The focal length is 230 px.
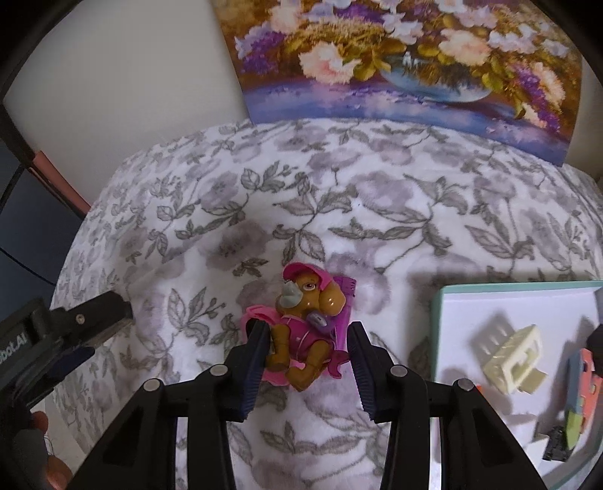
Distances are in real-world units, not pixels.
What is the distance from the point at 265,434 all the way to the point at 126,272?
291mm

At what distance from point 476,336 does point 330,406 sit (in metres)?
0.133

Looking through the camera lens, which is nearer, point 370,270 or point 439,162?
point 370,270

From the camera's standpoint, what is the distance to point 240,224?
0.774 ft

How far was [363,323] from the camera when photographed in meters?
0.179

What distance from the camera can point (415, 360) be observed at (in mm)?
157

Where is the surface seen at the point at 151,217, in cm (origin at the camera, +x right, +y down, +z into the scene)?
(-24.8, -7.8, 30.8)

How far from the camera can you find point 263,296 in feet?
0.685

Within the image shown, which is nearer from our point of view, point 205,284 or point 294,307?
point 294,307

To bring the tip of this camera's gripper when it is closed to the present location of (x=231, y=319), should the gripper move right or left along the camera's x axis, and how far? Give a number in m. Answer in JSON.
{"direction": "left", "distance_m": 0.070}

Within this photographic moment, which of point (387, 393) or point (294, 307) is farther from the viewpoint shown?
point (294, 307)

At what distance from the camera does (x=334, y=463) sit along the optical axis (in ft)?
0.436

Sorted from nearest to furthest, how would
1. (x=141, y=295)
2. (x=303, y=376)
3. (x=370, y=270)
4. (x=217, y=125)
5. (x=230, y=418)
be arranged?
(x=230, y=418), (x=303, y=376), (x=370, y=270), (x=141, y=295), (x=217, y=125)

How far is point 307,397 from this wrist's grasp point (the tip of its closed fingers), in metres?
0.076

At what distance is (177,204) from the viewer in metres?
0.302

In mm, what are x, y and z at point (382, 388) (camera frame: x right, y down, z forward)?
(26, 41, 67)

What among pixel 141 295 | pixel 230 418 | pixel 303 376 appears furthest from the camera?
pixel 141 295

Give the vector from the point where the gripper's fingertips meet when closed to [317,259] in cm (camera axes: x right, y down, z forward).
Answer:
(1.0, -4.2, 8.3)

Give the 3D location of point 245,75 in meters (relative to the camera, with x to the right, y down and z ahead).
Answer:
(-0.097, -0.308, 0.273)

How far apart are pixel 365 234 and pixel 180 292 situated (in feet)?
0.673

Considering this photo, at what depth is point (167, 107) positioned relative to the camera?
1.240 feet

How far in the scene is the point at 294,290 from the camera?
0.117 meters

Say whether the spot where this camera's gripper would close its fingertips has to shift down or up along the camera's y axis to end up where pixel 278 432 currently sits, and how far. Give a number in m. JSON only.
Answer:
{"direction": "down", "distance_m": 0.100}

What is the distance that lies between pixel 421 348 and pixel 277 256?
0.155 meters

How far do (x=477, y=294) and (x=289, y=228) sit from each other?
0.617 feet

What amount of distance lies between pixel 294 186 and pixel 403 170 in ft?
0.425

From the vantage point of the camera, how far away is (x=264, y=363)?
0.098m
